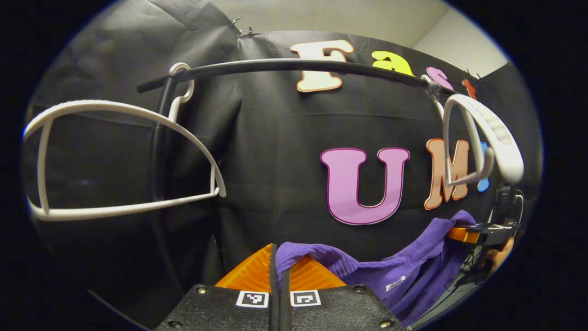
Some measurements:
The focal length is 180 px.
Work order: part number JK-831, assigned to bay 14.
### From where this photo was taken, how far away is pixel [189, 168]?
It's 35.0 centimeters away.

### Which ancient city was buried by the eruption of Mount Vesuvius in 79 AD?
Pompeii

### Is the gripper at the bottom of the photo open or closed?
The gripper appears to be closed or nearly closed, with its jaws close together.

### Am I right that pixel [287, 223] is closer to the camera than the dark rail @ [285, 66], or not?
No.

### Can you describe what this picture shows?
A fisheye view shows a gripper with orange fingers at a purple cloth, with white hangers on a dark rail and colorful letters on a black backdrop.

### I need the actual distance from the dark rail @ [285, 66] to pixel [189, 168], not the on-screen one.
It's about 32.6 centimeters.

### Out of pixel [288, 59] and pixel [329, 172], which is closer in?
Pixel [288, 59].

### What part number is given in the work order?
The part number is JK-831.

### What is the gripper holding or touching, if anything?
The gripper seems to be gripping or touching a piece of purple fabric.

